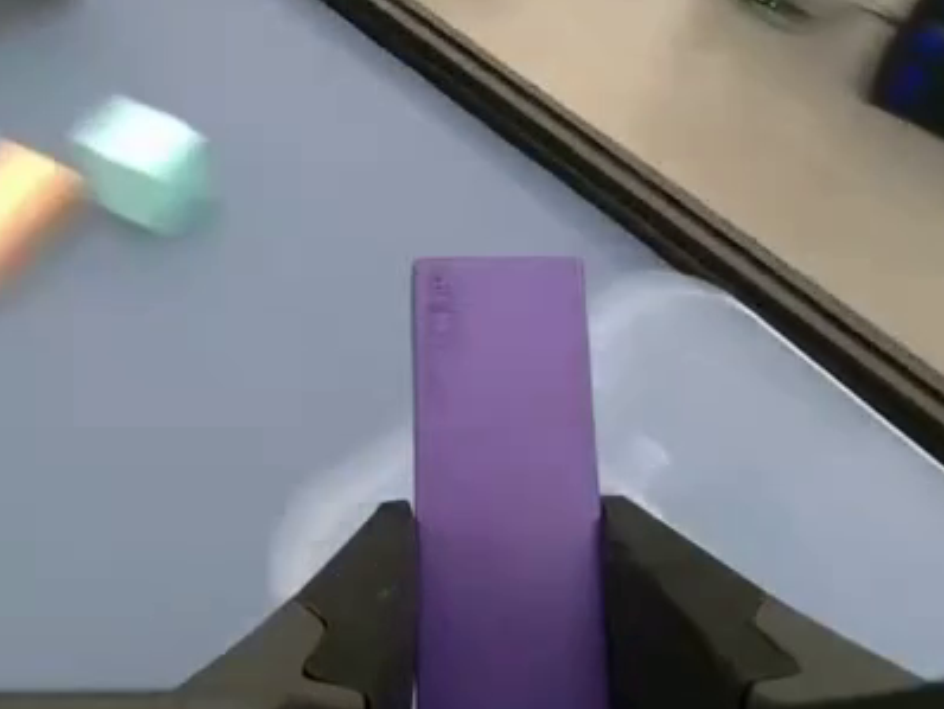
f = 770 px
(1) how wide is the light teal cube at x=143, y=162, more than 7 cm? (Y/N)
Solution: N
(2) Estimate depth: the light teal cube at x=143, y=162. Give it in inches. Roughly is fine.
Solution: 11 in
